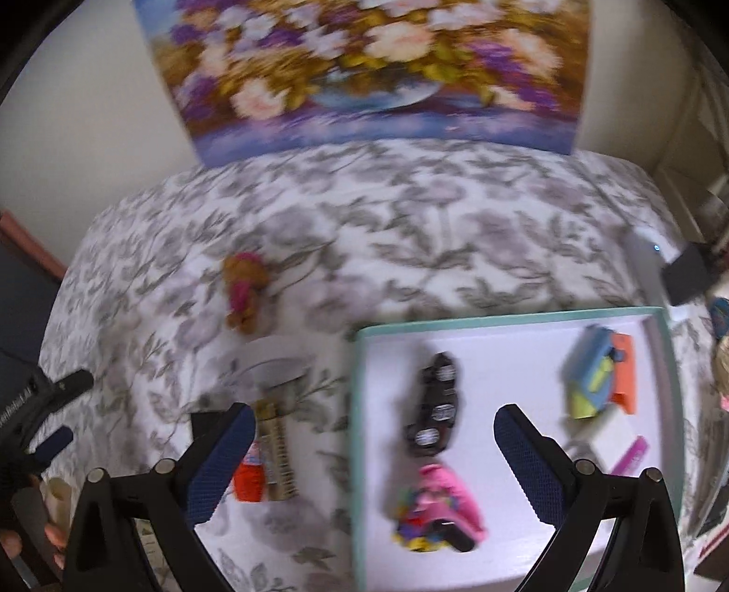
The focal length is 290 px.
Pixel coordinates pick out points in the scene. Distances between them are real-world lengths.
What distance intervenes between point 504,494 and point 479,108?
41.6cm

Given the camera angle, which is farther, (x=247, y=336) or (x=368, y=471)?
(x=247, y=336)

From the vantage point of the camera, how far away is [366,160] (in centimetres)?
34.2

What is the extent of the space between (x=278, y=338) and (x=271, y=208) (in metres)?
0.193

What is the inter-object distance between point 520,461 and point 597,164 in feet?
1.492

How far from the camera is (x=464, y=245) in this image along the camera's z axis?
260 mm

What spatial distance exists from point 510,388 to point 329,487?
0.160 m

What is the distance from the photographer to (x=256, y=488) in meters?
0.175

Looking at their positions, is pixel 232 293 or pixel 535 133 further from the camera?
pixel 535 133

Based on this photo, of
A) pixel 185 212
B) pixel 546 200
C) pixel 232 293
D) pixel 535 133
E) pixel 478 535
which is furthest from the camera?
pixel 185 212

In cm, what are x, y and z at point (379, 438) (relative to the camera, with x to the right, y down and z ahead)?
(1.1, 10.4, 19.4)

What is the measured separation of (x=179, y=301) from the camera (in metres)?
0.295

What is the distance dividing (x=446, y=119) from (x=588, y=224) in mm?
221

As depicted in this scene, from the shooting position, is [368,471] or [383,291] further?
[383,291]

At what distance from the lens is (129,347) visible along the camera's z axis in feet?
0.923

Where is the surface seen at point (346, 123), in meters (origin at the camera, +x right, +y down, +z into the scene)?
(-0.025, -0.240, 0.348)

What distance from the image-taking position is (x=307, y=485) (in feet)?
0.611

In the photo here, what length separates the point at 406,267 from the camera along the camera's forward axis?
0.257m

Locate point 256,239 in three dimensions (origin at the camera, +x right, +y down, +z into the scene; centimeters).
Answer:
(-11.9, -6.4, 30.1)

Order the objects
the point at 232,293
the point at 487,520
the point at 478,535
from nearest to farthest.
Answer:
the point at 478,535 → the point at 487,520 → the point at 232,293

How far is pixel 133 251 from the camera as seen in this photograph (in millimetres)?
374

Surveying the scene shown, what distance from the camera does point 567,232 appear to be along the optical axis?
247 millimetres

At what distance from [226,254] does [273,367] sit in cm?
15.1
